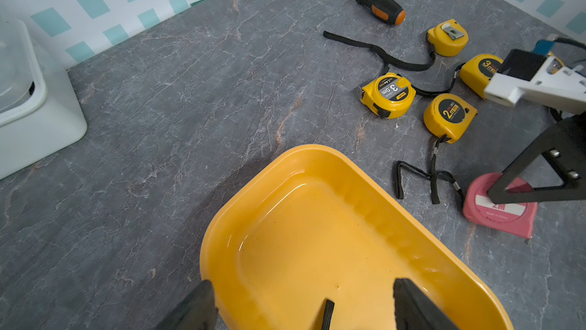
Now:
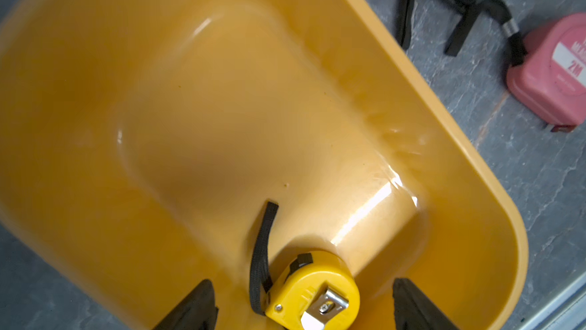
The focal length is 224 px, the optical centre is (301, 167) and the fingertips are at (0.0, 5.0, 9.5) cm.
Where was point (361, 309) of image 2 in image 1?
out of view
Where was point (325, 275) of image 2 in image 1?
out of view
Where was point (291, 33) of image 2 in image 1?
[337, 193]
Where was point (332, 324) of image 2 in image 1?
out of view
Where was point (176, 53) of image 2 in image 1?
[275, 205]
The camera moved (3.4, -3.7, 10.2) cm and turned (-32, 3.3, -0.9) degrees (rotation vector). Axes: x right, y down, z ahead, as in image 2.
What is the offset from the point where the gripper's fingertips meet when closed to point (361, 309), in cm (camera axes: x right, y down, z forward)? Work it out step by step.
Same point in image 1: out of view, so can't triangulate
Depth by eye ~ 17.4 cm
Right of the camera ~ 4.7 cm
Down from the camera ~ 10.4 cm
From the fingertips = (right, down, depth) - fingertips = (4.7, 10.4, 17.4) - (0.0, 5.0, 9.5) = (4.7, 5.4, 7.9) cm
Would closing now pinch that exact spot? no
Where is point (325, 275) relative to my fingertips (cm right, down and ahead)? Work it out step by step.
Same point in image 1: out of view, so can't triangulate
Depth by eye ~ 15.0 cm
Right of the camera ~ 1.7 cm
Down from the camera ~ 6.8 cm
From the fingertips = (right, down, depth) - fingertips = (1.7, 6.8, 15.0) - (0.0, 5.0, 9.5) = (1.7, 1.8, 5.5) cm
Would closing now pinch that exact spot? no
